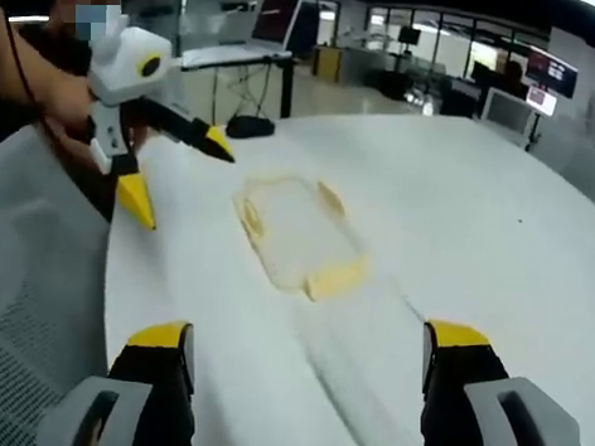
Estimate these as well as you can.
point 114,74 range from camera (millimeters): 166
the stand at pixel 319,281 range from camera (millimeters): 251
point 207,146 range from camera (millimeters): 260
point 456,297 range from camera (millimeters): 240
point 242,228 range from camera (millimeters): 300
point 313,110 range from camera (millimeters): 3022
